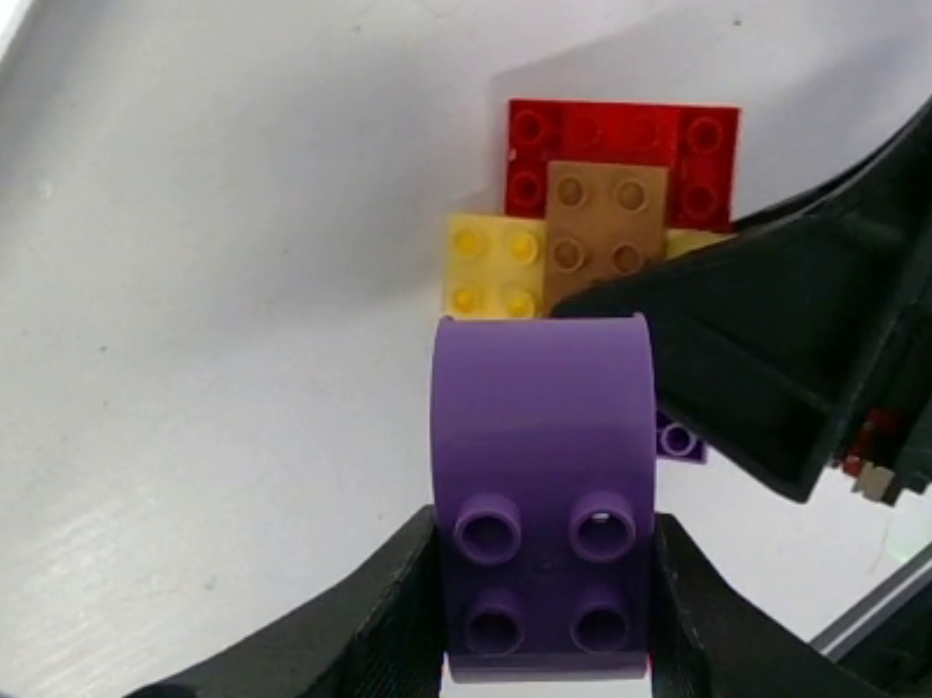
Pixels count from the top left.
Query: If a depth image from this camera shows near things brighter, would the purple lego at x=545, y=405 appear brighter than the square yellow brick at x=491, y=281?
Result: yes
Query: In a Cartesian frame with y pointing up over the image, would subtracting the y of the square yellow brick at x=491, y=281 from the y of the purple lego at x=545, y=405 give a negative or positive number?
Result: negative
